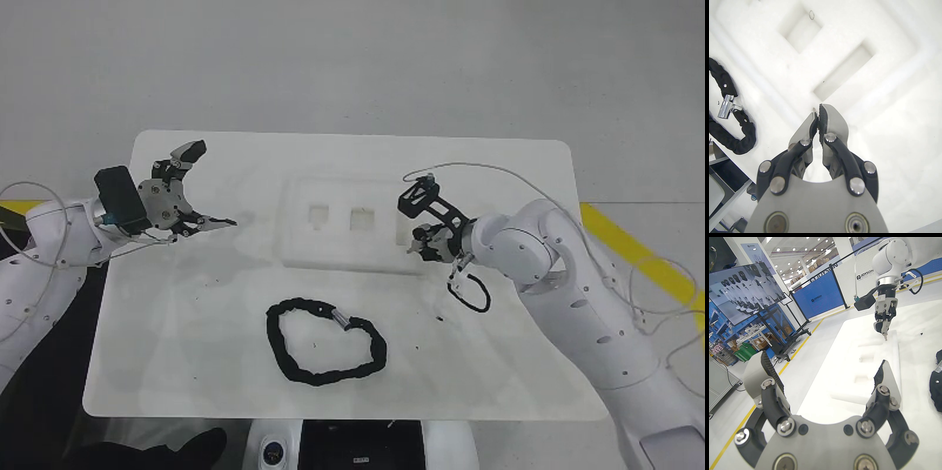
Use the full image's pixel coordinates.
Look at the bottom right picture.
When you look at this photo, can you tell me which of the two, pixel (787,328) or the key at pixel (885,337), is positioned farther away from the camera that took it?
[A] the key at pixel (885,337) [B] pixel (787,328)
B
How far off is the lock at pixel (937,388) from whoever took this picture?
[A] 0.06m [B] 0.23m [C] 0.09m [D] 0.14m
B
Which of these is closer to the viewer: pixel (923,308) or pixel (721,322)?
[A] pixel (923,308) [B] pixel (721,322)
A
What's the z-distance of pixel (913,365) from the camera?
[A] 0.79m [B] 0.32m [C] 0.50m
B
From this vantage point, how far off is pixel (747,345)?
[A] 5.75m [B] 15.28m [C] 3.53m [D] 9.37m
C
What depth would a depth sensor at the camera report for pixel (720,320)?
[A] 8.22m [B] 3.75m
B
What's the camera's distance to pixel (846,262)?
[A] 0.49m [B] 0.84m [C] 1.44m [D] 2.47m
D
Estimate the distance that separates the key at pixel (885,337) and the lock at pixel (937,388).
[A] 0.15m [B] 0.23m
B
